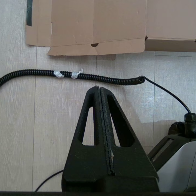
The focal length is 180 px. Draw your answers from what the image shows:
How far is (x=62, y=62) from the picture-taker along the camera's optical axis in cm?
60.4

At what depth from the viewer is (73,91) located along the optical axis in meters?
0.607

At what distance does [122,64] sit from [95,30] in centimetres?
15.0

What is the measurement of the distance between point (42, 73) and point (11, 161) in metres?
0.323

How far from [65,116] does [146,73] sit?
32.1 centimetres

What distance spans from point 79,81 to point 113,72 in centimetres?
12.2

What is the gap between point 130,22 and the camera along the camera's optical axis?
0.520 metres

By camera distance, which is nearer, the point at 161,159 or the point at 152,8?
the point at 161,159

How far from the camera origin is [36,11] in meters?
0.591

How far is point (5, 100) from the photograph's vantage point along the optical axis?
58.2 centimetres

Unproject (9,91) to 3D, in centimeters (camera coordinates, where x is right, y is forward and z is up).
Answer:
(-30.5, 58.3, 2.4)

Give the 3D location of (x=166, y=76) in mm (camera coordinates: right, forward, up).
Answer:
(240, 642, 76)

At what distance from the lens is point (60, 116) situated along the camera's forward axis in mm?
602

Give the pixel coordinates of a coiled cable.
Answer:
(67, 74)

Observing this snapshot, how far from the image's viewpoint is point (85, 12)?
57.0cm

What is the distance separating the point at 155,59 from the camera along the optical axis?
63.9 centimetres

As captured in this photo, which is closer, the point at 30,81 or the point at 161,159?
the point at 161,159
